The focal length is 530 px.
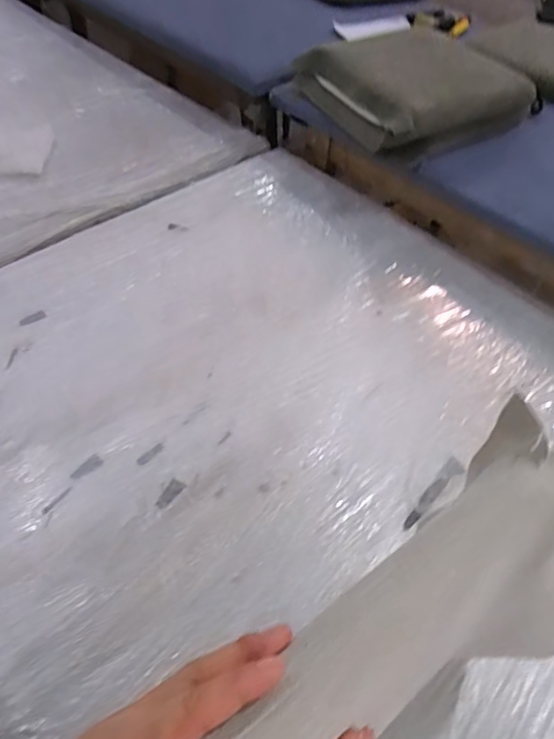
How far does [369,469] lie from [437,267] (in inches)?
21.74

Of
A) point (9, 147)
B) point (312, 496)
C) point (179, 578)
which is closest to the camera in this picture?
point (179, 578)

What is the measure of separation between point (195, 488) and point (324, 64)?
1097mm

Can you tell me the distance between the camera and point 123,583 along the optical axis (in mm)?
739

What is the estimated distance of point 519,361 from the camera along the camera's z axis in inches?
40.34

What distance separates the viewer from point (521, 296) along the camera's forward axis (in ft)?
3.84

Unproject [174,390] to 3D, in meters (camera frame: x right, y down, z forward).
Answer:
(-0.182, 0.036, 0.937)

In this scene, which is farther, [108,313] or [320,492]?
[108,313]

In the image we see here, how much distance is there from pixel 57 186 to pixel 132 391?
67.9cm

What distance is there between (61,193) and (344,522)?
1004 mm

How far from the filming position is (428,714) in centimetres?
66.0

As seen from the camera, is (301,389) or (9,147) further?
(9,147)

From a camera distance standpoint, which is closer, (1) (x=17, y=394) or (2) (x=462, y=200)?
(1) (x=17, y=394)

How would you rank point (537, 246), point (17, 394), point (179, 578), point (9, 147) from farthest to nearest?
1. point (9, 147)
2. point (537, 246)
3. point (17, 394)
4. point (179, 578)

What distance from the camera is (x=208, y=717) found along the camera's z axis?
0.894 feet

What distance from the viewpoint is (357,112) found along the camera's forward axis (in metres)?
1.16

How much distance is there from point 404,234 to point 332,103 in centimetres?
37.2

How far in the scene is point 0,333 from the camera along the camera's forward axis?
39.48 inches

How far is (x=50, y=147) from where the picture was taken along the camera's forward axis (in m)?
1.35

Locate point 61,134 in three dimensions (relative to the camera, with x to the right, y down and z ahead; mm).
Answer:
(-575, -628, 1395)

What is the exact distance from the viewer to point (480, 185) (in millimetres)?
1192

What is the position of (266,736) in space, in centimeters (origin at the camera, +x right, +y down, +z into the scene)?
(-0.5, 18.7, 27.3)

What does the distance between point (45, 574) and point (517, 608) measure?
1.994ft
